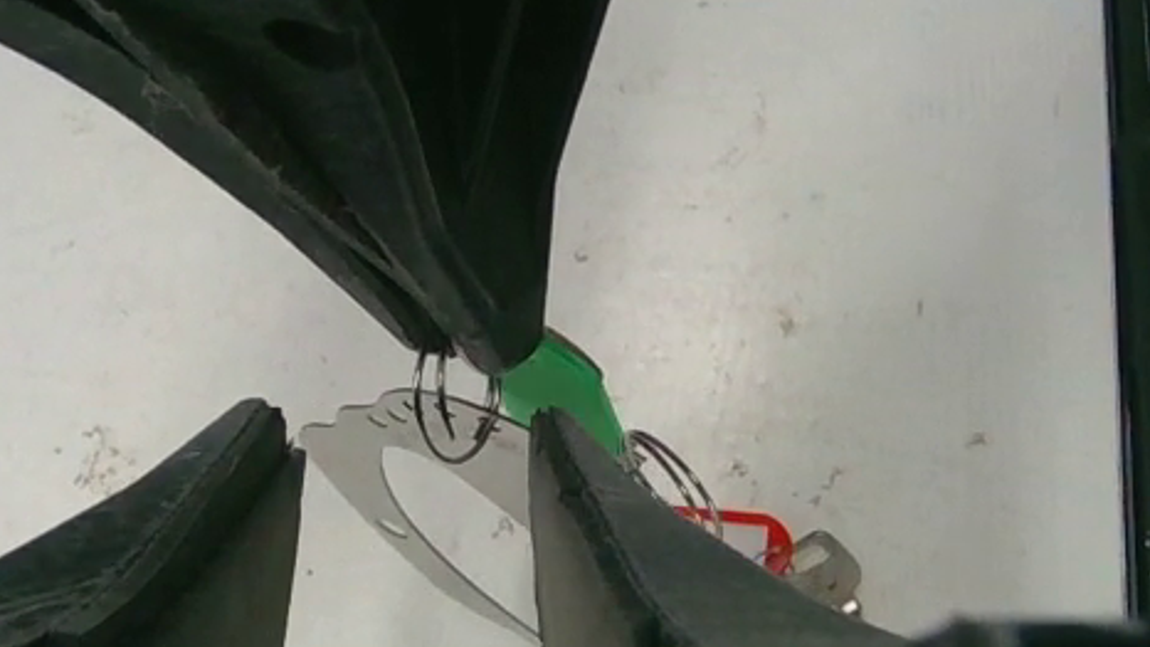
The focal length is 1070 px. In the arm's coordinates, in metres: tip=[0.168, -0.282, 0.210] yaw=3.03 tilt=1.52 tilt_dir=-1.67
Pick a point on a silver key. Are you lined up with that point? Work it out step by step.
Silver key: at (820, 556)
Where the gripper would land if lowered straight down: (404, 423)
Offset right in the image ≈ 0.062 m
Offset up in the image ≈ 0.053 m (measured in the arm's xy plane; from this camera angle, the point appears below the landing spot)
Image right, in the arm's axes = (cos(yaw), sin(yaw)) = (cos(3.03), sin(3.03)) = (-0.994, 0.111)
Image up, in the arm's axes = (-sin(yaw), cos(yaw)) = (-0.111, -0.994)
Move = offset right × image right + offset up × image up = 0.062 × (-0.994, 0.111) + 0.053 × (-0.111, -0.994) = (-0.068, -0.046) m
New position = tip + move = (0.168, -0.282) + (-0.068, -0.046) = (0.100, -0.328) m
Distance to move = √((-0.068)² + (-0.046)²) = 0.082 m
Lined up (within 0.02 m)? 0.082 ≥ 0.02, so no
